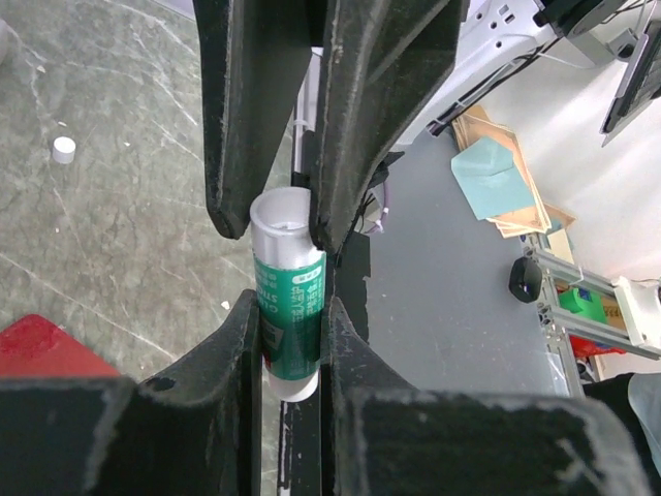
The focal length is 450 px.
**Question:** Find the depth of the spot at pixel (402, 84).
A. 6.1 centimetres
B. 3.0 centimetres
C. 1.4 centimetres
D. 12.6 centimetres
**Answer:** D

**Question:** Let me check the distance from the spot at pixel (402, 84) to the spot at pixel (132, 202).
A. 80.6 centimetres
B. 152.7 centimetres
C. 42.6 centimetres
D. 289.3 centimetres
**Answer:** C

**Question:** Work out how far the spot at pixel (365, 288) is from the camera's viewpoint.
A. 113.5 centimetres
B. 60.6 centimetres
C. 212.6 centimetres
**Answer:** B

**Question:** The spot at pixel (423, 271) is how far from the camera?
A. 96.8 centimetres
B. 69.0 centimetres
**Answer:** B

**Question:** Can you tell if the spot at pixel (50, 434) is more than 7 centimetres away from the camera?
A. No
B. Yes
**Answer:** A

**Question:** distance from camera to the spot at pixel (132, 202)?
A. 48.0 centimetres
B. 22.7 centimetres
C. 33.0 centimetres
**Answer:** A

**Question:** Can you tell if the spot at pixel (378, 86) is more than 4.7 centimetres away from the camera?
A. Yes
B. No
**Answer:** A

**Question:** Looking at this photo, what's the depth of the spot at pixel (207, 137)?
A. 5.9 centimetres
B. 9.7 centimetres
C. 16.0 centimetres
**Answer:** B

